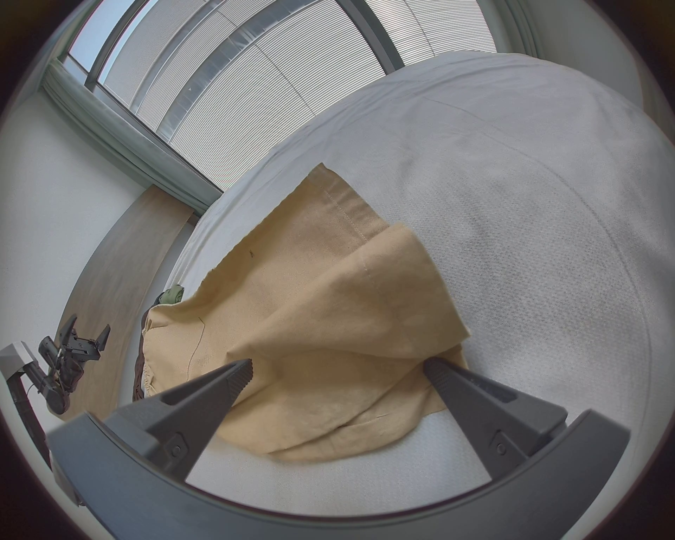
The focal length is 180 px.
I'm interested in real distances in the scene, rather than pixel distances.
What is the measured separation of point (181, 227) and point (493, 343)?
1.491 m

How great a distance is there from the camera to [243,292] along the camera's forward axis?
18.1 cm

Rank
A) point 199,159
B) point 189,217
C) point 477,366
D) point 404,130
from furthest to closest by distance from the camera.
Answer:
1. point 189,217
2. point 199,159
3. point 404,130
4. point 477,366

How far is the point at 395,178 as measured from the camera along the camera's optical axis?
0.157 metres

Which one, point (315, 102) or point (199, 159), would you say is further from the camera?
point (199, 159)

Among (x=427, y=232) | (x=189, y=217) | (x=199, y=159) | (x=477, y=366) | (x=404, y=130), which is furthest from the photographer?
(x=189, y=217)

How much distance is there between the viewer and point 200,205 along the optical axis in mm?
1087

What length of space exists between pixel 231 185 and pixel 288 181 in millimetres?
1091

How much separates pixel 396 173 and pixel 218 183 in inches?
54.63

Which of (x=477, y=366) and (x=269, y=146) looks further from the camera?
(x=269, y=146)

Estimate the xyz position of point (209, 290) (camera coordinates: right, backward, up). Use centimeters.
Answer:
(-16.2, -20.3, -2.5)

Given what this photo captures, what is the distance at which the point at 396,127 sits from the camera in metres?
0.217

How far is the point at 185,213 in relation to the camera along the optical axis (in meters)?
1.044

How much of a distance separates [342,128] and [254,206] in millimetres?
269

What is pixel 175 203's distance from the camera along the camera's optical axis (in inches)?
38.91

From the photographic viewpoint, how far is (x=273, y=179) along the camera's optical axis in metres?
0.413

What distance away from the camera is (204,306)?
0.211 metres

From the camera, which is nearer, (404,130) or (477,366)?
(477,366)

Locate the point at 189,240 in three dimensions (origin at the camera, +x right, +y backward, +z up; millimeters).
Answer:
(-888, -910, 177)

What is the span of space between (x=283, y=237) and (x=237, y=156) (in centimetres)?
122.0

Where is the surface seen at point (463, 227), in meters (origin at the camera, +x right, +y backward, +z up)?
(0.078, -0.095, 0.026)

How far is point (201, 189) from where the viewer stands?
1.012 meters

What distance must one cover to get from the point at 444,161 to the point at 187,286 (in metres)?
0.658
